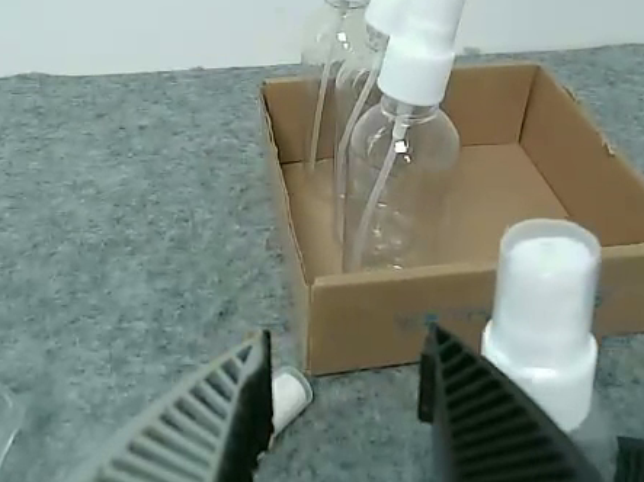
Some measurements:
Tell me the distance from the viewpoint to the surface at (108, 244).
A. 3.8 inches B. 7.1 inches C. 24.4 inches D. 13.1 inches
D
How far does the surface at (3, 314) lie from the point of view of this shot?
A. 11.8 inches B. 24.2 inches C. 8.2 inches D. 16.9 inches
A
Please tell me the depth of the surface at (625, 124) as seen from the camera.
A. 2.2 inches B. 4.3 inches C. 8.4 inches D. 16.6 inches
D
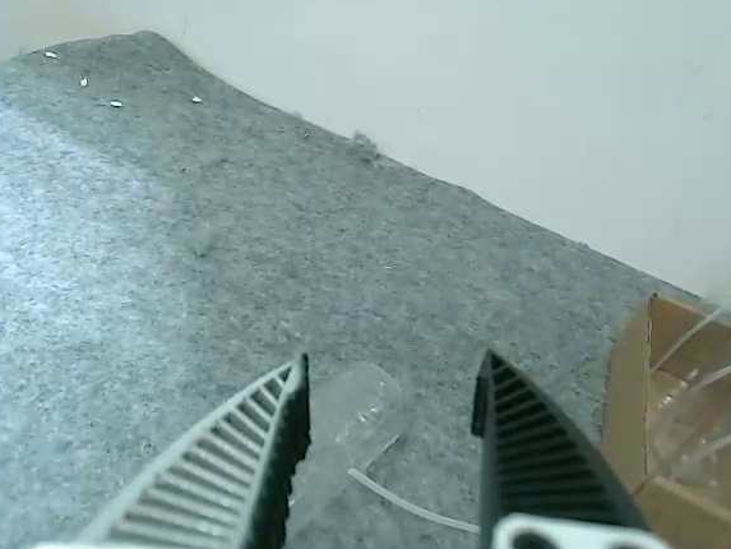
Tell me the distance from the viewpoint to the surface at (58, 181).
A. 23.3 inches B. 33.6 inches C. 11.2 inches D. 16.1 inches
D
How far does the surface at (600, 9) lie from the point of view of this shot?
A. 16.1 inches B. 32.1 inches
A
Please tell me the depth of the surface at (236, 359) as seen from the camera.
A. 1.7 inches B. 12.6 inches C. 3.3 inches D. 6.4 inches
B
